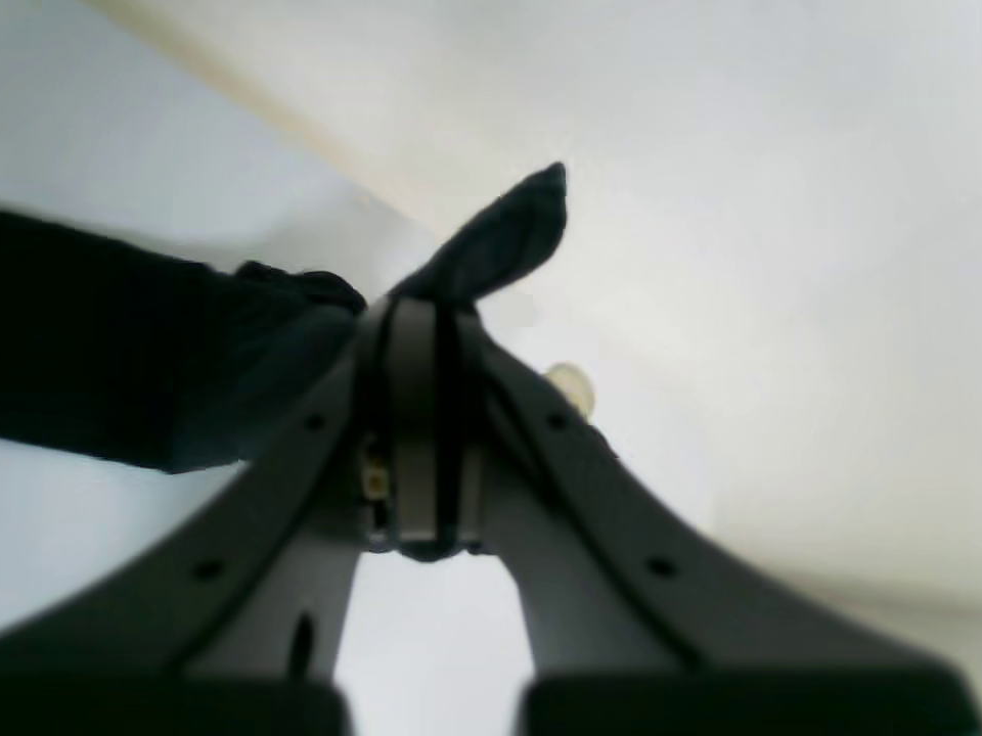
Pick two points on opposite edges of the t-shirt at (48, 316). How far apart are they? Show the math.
True span ≈ 16.1 cm
Opposite edges: (16, 440), (72, 228)
Span in pixels = √((72 - 16)² + (440 - 228)²) = 219 px
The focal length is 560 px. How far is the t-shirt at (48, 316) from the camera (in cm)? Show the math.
Distance from the camera = focal length × true span / span in pixels = 560 × 16.1 / 219 = 41.2 cm
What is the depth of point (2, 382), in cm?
38.3
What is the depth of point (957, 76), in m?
0.381
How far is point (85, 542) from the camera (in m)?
0.387
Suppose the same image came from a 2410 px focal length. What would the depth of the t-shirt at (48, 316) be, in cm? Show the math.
Distance from the camera = focal length × true span / span in pixels = 2410 × 16.1 / 219 = 177.2 cm
